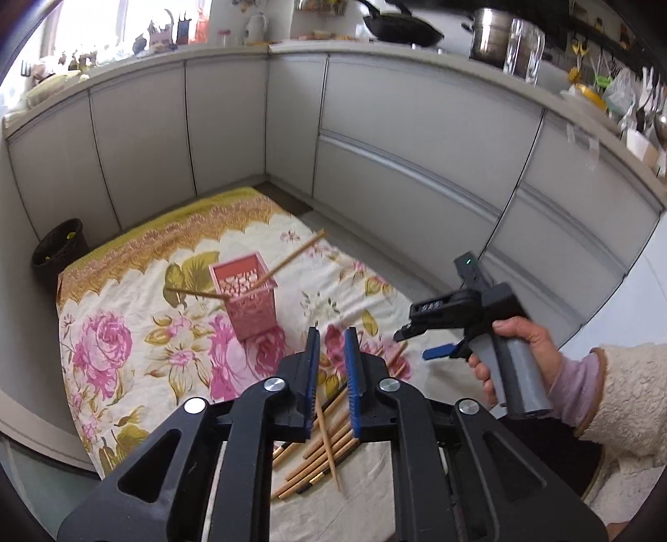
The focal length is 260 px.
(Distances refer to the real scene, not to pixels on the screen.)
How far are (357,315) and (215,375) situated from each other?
0.24m

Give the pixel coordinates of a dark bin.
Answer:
(60, 249)

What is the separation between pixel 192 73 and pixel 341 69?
0.59 m

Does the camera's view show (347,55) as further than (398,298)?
Yes

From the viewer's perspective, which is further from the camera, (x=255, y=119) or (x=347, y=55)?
(x=255, y=119)

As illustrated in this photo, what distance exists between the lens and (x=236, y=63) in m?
0.76

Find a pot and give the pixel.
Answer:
[492,33]

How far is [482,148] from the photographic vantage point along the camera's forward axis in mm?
533

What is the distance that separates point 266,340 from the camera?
0.37m

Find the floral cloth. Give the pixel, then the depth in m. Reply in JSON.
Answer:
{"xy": [138, 333], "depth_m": 0.328}

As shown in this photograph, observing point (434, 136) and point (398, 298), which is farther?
point (434, 136)

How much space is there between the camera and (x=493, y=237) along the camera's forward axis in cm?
62.9

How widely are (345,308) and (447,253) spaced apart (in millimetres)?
505

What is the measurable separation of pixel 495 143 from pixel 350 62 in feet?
1.75

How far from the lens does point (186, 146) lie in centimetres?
86.3

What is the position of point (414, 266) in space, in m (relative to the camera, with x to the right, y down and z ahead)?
(0.293, -0.024, 0.903)

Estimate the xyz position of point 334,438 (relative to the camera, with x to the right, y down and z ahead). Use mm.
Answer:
(2, 206, 272)

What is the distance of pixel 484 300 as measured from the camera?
8.70 inches

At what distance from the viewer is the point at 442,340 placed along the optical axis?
1.297 feet

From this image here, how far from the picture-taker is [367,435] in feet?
0.21

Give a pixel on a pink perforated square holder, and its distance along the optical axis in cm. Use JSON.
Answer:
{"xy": [246, 295], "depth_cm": 30.3}
